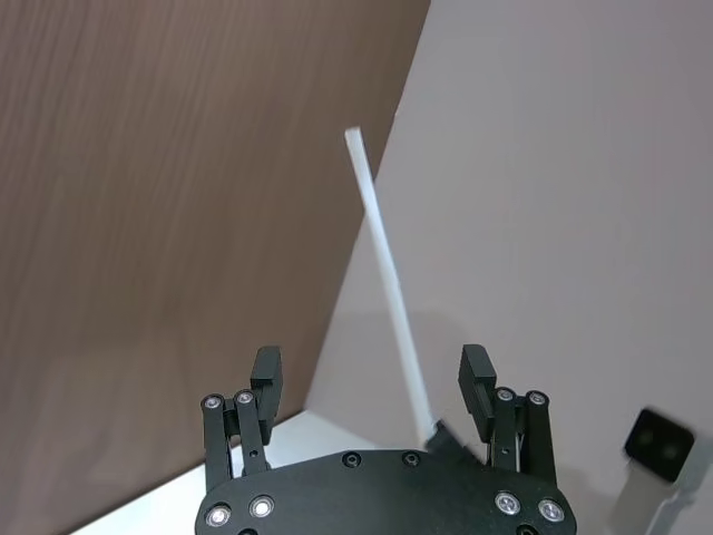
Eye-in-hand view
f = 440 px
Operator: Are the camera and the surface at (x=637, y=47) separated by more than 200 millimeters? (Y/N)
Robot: Y
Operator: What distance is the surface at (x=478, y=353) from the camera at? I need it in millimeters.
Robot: Roughly 167 millimeters.
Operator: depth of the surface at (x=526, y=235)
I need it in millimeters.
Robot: It's about 575 millimeters away.
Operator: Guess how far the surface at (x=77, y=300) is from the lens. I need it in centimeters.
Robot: 34.4 centimeters from the camera.
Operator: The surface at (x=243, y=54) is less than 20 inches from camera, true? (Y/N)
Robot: Y
